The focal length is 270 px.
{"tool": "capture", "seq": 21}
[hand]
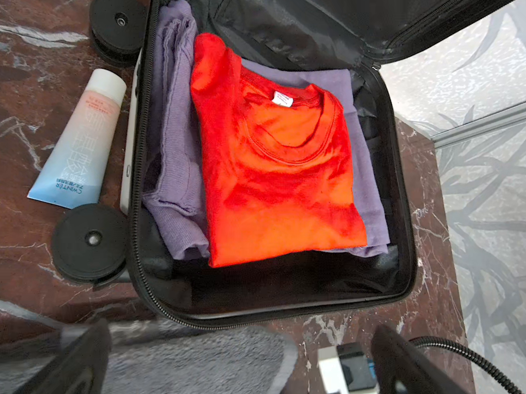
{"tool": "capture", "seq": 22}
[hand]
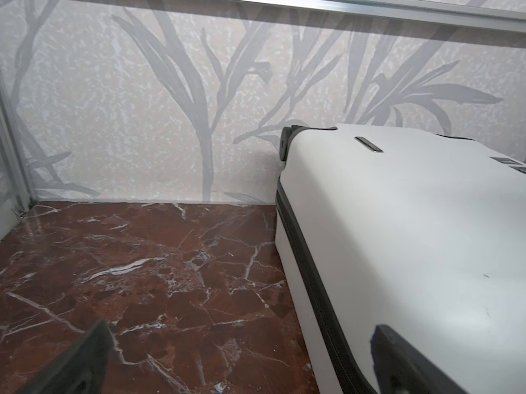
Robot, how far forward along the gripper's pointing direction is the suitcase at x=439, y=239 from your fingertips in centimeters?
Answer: 9.3cm
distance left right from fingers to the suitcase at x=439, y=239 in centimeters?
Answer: Right: 14.4cm
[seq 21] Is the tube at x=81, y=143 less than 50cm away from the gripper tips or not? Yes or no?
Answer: Yes
